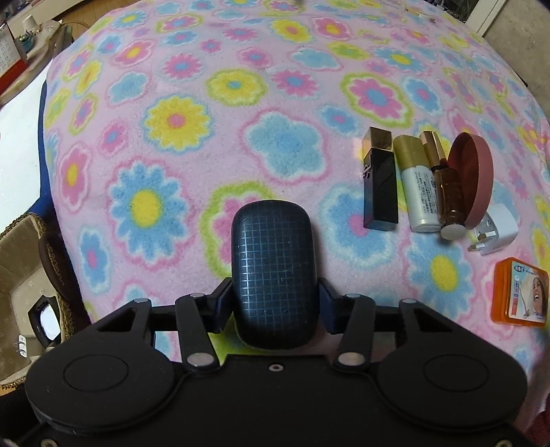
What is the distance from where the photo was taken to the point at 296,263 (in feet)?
0.433

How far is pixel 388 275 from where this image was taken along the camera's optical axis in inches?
6.50

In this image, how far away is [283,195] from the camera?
0.582 ft

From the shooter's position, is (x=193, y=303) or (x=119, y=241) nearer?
(x=193, y=303)

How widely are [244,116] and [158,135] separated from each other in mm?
72

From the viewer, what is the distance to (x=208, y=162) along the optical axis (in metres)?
0.179

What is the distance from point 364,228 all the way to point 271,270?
82 mm

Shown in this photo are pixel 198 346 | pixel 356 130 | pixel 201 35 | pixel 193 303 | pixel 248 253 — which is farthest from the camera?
pixel 201 35

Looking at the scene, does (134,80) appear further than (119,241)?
Yes

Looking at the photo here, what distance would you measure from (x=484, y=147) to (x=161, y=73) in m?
0.290

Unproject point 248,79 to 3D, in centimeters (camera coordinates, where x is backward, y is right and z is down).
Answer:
(-21.2, -2.7, -13.6)

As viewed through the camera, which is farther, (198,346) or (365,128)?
(365,128)

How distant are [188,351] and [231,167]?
5.49 inches

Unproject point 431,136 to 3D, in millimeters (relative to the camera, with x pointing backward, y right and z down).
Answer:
(-194, 140, -81)

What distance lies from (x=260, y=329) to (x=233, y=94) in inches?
7.46

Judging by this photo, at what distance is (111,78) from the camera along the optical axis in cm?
20.8

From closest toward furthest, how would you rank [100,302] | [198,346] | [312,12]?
[198,346]
[100,302]
[312,12]

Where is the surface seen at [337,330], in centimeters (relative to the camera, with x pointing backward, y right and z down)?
(-10.6, 2.7, 4.8)

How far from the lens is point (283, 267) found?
0.428ft

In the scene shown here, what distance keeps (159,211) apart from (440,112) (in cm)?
28.9

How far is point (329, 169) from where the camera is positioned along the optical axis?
0.188 m

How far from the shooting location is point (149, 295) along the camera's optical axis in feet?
0.504

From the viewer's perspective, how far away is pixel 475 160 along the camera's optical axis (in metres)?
0.129
